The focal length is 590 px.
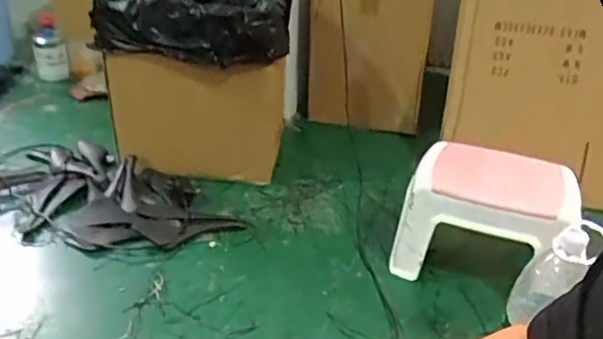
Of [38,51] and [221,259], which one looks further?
[38,51]

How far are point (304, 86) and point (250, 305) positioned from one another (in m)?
0.861

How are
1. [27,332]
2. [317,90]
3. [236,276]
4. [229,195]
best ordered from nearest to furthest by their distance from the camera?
[27,332] → [236,276] → [229,195] → [317,90]

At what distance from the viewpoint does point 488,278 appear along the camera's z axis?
1.118m

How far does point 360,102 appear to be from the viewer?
1602 millimetres

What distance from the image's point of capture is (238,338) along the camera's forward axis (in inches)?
39.56

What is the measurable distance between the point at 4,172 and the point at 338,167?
78.4cm

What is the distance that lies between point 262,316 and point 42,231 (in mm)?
511

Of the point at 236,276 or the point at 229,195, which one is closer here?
the point at 236,276

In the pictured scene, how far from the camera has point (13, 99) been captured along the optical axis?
172.0 cm

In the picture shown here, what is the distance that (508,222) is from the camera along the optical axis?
3.416 ft

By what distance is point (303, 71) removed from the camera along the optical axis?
1.782 metres

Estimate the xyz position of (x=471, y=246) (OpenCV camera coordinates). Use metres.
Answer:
(0.332, 0.151, 1.164)

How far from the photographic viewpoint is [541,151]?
1.373 meters

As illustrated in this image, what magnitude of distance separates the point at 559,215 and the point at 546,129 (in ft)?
1.361

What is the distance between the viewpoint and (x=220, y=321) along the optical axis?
103.6 cm

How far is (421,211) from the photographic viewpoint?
3.590 ft

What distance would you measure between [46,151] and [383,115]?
89.0 centimetres

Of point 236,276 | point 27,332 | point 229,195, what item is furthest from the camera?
point 229,195

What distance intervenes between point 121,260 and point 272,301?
0.313m

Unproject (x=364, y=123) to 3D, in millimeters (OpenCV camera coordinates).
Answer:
(172, -128, 1638)

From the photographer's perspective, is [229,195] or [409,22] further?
[409,22]

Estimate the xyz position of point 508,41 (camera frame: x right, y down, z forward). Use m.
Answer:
(0.479, -0.296, 1.374)
